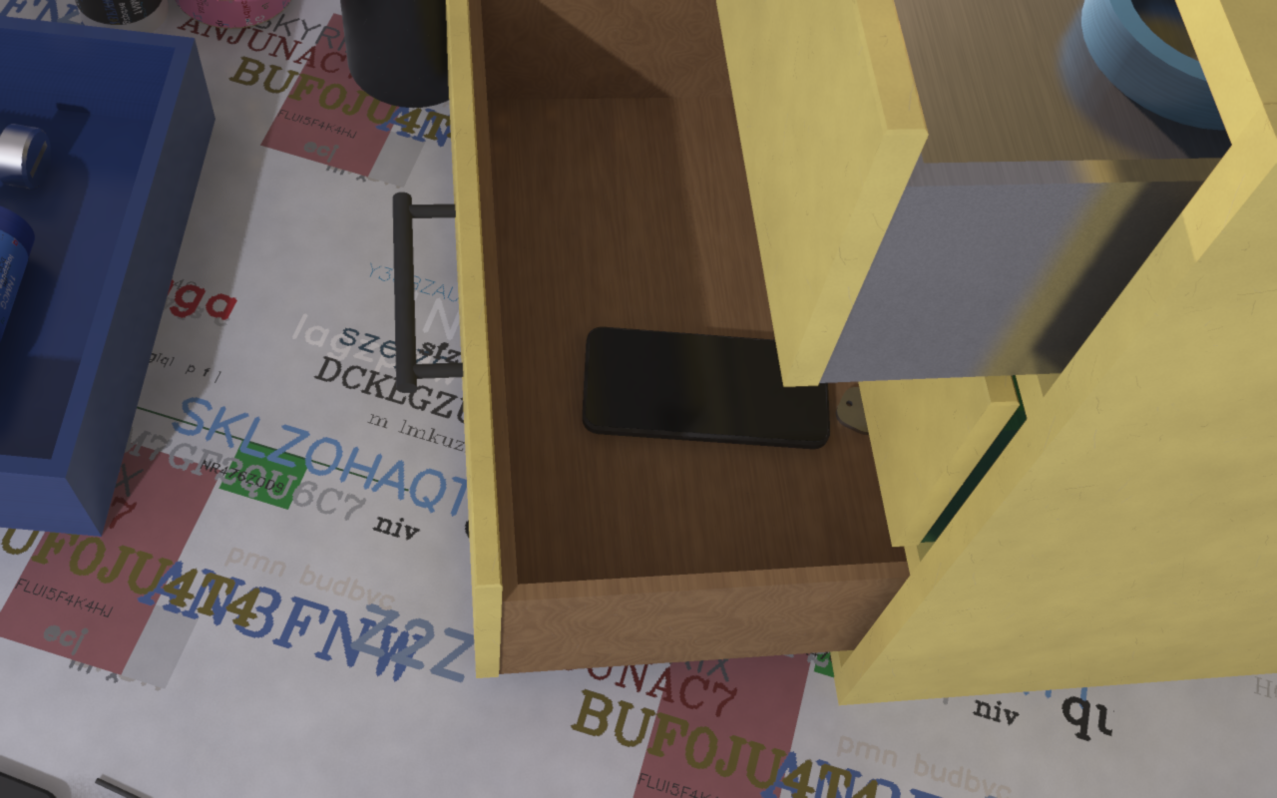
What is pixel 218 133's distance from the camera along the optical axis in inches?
35.01

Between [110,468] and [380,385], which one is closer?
[110,468]

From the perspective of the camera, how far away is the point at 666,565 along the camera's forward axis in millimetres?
753

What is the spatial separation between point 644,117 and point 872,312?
1.677ft

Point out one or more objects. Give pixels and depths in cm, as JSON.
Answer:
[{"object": "phone", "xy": [697, 390], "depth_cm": 80.0}]

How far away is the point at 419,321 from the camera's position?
0.835 meters

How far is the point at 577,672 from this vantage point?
738 millimetres

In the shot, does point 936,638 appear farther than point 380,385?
No

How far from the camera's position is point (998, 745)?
742 millimetres

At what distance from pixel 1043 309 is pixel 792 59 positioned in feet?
0.374

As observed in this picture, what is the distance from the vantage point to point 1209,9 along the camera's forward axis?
1.186 ft

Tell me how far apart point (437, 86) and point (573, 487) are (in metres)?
0.307

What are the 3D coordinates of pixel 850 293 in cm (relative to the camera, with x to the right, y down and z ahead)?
(6.5, -3.2, 41.3)

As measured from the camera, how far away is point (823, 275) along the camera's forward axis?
40.7 cm

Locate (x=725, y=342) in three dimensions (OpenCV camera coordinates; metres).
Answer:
(0.053, -0.034, 0.818)

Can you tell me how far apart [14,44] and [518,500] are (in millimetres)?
423

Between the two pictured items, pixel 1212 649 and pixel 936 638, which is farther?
pixel 1212 649

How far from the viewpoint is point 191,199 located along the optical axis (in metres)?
0.856
